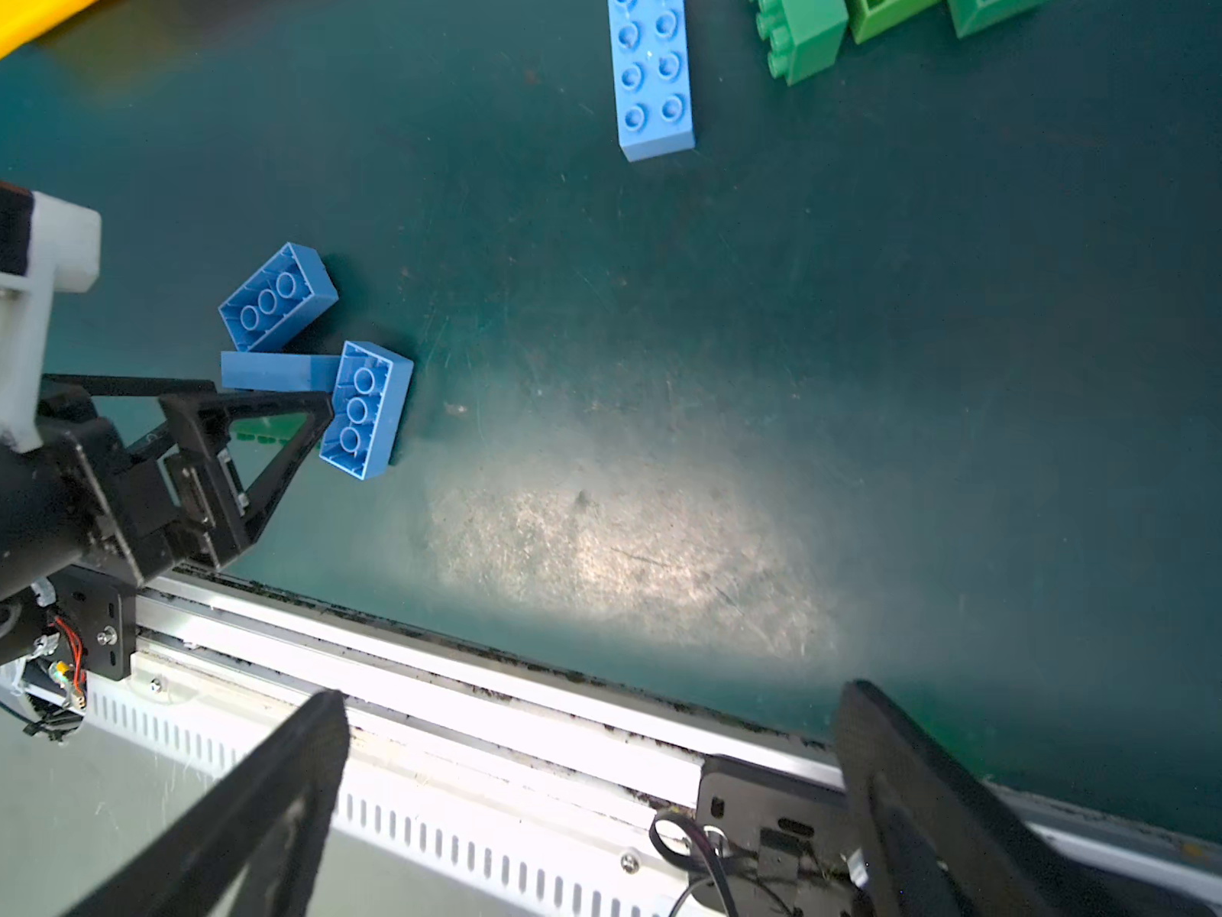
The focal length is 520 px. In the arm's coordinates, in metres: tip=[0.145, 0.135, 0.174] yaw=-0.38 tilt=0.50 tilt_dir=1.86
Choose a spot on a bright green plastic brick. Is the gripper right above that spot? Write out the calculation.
Bright green plastic brick: pixel (801, 33)
Going straight down, the gripper lands at: (674, 511)
Gap right in the picture ≈ 0.049 m
Gap up in the picture ≈ 0.178 m
Picture right, in the arm's axes = (cos(yaw), sin(yaw)) = (cos(-0.38), sin(-0.38)) = (0.929, -0.371)
Picture up, in the arm's axes = (-sin(yaw), cos(yaw)) = (0.371, 0.929)
Move = gap right × picture right + gap up × picture up = 0.049 × (0.929, -0.371) + 0.178 × (0.371, 0.929) = (0.112, 0.147) m
Goal = tip + move = (0.145, 0.135) + (0.112, 0.147) = (0.257, 0.282) m
Length of the move = √(0.112² + 0.147²) = 0.185 m
Lined up (within 0.02 m)? 0.185 ≥ 0.02, so no
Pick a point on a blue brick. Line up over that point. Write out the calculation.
Blue brick: pixel (638, 87)
Going straight down, the gripper lands at: (674, 511)
Gap right in the picture ≈ -0.014 m
Gap up in the picture ≈ 0.175 m
Picture right, in the arm's axes = (cos(yaw), sin(yaw)) = (cos(-0.38), sin(-0.38)) = (0.929, -0.371)
Picture up, in the arm's axes = (-sin(yaw), cos(yaw)) = (0.371, 0.929)
Move = gap right × picture right + gap up × picture up = -0.014 × (0.929, -0.371) + 0.175 × (0.371, 0.929) = (0.052, 0.168) m
Goal = tip + move = (0.145, 0.135) + (0.052, 0.168) = (0.197, 0.303) m
Length of the move = √(0.052² + 0.168²) = 0.176 m
Lined up already (within 0.02 m)? 0.176 ≥ 0.02, so no
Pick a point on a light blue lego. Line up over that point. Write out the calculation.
Light blue lego: pixel (287, 294)
Going straight down, the gripper lands at: (674, 511)
Gap right in the picture ≈ -0.210 m
Gap up in the picture ≈ 0.106 m
Picture right, in the arm's axes = (cos(yaw), sin(yaw)) = (cos(-0.38), sin(-0.38)) = (0.929, -0.371)
Picture up, in the arm's axes = (-sin(yaw), cos(yaw)) = (0.371, 0.929)
Move = gap right × picture right + gap up × picture up = -0.210 × (0.929, -0.371) + 0.106 × (0.371, 0.929) = (-0.156, 0.176) m
Goal = tip + move = (0.145, 0.135) + (-0.156, 0.176) = (-0.011, 0.311) m
Length of the move = √((-0.156)² + 0.176²) = 0.235 m
Lined up already (within 0.02 m)? 0.235 ≥ 0.02, so no
